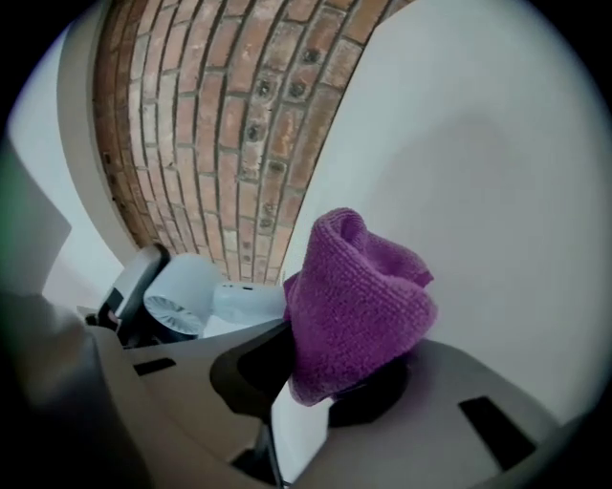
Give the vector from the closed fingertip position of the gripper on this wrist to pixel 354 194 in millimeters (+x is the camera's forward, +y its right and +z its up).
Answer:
(77, 67, 125)

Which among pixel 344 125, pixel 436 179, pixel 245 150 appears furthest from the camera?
pixel 245 150

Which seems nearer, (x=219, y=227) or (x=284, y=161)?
(x=284, y=161)

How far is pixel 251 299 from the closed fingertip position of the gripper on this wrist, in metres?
0.04

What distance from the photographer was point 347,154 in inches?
7.90

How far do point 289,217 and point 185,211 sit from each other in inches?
13.00

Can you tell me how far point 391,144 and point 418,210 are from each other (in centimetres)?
8.3

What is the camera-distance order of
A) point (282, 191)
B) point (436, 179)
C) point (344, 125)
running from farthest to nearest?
point (282, 191) > point (344, 125) > point (436, 179)

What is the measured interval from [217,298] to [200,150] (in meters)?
0.35

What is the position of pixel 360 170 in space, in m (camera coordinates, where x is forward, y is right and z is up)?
(0.174, 0.067, 0.103)

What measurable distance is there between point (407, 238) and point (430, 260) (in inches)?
1.07

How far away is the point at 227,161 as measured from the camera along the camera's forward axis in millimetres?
284

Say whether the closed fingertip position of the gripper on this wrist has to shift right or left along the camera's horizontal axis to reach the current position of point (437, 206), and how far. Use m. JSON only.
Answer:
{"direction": "right", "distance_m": 0.099}

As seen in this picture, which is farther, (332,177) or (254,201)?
(254,201)

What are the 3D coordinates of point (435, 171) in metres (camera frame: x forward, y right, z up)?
(0.080, 0.094, 0.057)

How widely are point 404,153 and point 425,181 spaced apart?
0.04 metres

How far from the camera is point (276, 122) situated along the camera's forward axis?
237mm

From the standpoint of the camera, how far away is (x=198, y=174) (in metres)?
0.29

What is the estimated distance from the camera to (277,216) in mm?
414

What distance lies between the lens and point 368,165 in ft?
0.52

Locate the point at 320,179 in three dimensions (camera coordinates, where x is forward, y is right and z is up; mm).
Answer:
(289, 24, 146)

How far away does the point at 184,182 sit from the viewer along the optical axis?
300mm

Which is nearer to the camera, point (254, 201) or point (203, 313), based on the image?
point (203, 313)

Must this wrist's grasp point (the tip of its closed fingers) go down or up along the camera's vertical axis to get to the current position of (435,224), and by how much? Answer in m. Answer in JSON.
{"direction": "up", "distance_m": 0.069}

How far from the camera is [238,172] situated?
30.7 centimetres

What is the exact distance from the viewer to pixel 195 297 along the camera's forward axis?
95mm

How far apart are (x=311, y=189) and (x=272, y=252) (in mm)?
291
